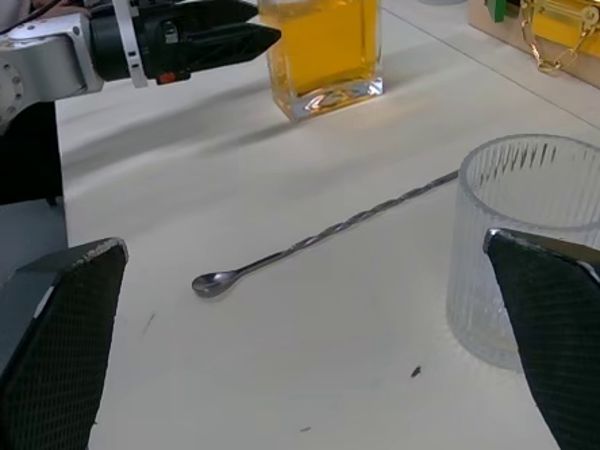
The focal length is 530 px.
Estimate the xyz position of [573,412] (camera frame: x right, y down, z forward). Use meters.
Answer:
(0.040, 0.028, 0.082)

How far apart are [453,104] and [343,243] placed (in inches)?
7.26

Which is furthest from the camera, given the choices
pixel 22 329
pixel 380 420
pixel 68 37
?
pixel 68 37

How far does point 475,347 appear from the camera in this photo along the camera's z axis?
272 millimetres

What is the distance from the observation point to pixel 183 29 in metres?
0.385

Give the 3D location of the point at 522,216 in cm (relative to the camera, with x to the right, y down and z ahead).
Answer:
(10.9, -0.4, 26.9)

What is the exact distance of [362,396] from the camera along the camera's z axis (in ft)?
0.859

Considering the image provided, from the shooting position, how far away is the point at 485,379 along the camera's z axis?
0.866 ft

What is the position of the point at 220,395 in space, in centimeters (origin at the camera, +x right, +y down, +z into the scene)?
(-4.0, 8.6, 26.7)

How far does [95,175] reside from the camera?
16.39 inches

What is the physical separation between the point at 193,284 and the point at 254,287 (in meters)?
0.038

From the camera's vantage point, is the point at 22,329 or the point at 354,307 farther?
the point at 354,307

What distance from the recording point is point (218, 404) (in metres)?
0.263

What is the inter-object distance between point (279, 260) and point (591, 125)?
0.846 feet

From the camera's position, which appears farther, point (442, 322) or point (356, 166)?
point (356, 166)

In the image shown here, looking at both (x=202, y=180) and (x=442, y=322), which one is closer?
(x=442, y=322)

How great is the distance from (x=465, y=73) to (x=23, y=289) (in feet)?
1.566

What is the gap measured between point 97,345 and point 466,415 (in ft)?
0.687

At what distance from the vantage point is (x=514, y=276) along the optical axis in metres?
0.099

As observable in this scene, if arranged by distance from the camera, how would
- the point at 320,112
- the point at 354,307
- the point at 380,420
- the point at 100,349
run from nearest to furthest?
the point at 100,349
the point at 380,420
the point at 354,307
the point at 320,112

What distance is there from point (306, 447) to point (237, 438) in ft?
0.107

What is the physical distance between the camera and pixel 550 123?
413 millimetres

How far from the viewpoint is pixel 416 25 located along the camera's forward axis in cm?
57.3
